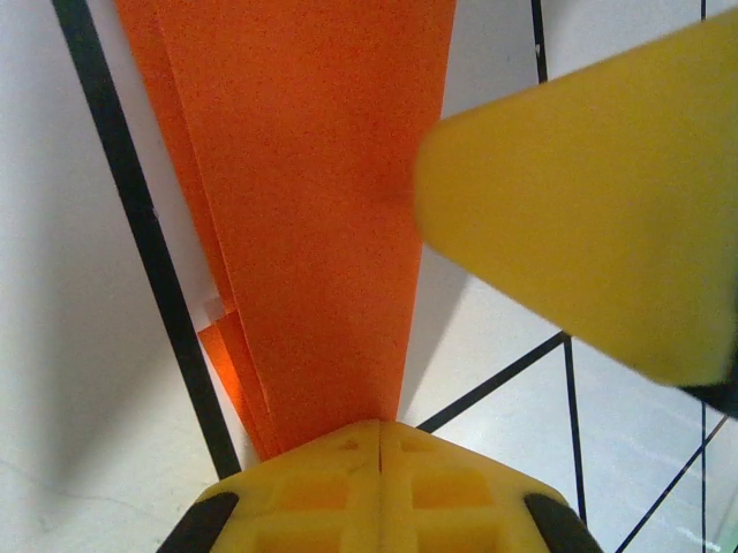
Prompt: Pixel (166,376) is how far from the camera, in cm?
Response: 7.1 centimetres

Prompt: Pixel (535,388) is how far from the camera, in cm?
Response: 12.8 centimetres

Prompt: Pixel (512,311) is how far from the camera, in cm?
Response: 11.8 centimetres

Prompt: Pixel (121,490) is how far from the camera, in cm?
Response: 6.9 centimetres

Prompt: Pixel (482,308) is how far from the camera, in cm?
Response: 11.1 centimetres

